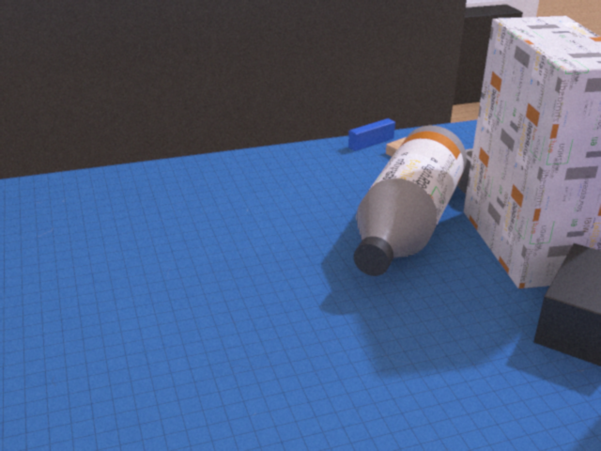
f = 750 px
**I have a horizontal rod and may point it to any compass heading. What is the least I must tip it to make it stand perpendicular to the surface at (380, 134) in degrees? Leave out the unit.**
0

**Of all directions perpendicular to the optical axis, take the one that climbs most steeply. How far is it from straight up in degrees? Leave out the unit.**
31

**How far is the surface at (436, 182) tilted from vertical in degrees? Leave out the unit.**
43

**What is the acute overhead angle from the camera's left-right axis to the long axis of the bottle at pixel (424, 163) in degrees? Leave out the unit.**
68

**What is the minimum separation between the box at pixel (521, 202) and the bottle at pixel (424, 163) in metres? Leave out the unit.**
0.010

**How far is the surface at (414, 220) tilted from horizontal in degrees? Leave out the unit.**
58

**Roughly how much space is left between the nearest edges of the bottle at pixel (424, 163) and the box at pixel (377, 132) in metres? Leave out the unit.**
0.079

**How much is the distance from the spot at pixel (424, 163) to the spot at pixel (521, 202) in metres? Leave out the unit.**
0.104

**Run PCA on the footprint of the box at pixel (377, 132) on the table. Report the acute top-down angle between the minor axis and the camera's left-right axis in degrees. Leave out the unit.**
53

